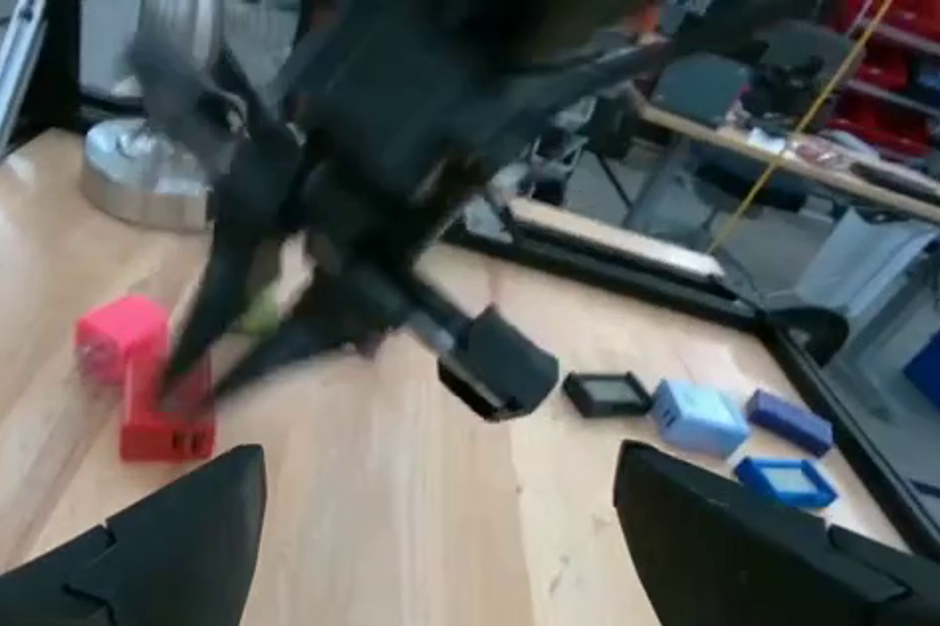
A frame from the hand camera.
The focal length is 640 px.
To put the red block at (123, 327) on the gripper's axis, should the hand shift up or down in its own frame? The gripper should go down.
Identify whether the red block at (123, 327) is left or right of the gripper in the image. From what I can see, left.
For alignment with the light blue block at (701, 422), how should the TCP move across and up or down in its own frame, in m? Go 0.213 meters right and 0.140 meters down.
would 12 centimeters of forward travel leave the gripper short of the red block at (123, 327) Yes
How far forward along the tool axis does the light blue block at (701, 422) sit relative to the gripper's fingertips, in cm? It's 30.1 centimeters.
